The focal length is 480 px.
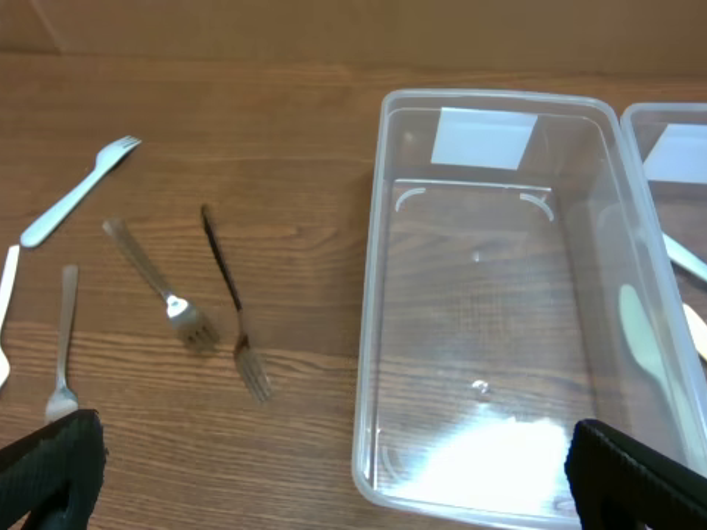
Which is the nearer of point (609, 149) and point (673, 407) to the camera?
point (673, 407)

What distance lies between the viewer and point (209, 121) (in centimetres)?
52.8

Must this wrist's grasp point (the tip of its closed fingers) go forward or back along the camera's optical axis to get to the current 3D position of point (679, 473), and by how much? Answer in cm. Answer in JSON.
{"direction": "back", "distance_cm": 2.4}

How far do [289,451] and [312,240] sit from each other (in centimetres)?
18.5

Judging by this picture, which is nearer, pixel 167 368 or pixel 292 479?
pixel 292 479

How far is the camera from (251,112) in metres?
0.535

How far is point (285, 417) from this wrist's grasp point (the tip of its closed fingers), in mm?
272

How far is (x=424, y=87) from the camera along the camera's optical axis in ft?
1.823

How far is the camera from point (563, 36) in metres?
0.533

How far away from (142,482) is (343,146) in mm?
356

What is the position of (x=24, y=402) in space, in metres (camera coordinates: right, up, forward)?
(-0.253, -0.106, 0.356)

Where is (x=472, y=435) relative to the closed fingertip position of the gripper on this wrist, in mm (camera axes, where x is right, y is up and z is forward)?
(89, -88, 250)

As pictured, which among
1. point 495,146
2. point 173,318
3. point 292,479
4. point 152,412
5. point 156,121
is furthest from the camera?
point 156,121

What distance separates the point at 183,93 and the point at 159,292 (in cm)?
27.0

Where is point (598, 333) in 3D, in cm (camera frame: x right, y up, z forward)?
(19.4, -5.4, 38.3)

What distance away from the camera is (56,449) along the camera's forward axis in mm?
78

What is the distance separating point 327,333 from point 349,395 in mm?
54

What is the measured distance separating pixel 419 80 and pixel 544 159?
197 millimetres

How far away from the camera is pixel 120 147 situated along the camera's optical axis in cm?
49.4

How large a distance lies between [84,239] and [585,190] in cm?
45.8

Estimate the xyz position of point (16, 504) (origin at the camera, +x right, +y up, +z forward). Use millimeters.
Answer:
(-50, -36, 69)

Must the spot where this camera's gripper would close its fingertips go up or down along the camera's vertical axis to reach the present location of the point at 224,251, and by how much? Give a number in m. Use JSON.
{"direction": "up", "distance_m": 0.047}

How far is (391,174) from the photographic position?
444 mm

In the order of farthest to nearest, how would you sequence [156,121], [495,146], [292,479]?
1. [156,121]
2. [495,146]
3. [292,479]

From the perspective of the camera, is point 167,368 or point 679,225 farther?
point 679,225

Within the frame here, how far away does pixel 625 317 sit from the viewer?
34.7cm

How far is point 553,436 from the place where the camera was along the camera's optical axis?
0.344m
